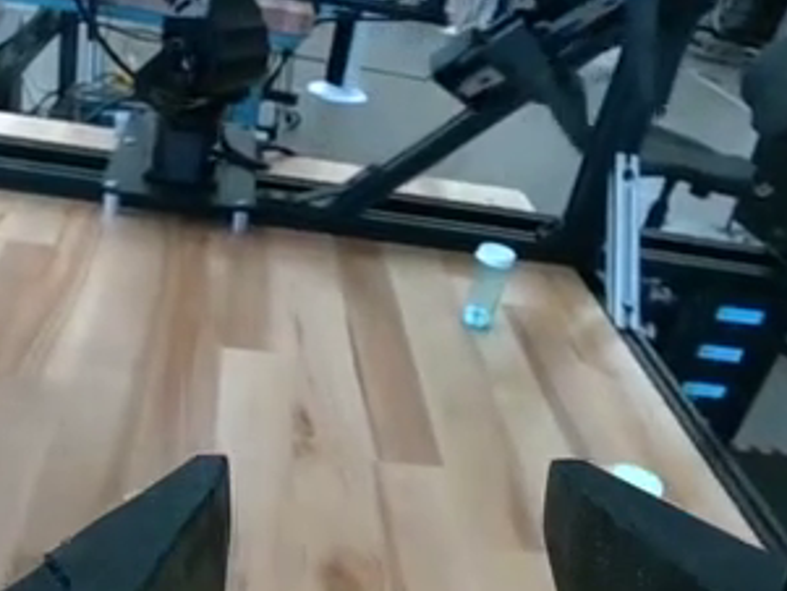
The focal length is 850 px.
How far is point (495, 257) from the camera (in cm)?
63.0
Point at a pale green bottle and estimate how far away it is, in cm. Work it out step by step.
Position in the image: (492, 288)
Opposite edges: (468, 325), (500, 245)
Span in pixels = √((500 - 468)² + (325 - 245)²) = 86 px
Actual span ≈ 6.6 cm
Distance = focal length · actual span / span in pixels = 850 · 6.6 / 86 = 65.2 cm
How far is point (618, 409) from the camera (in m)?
0.589
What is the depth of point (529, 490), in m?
0.494
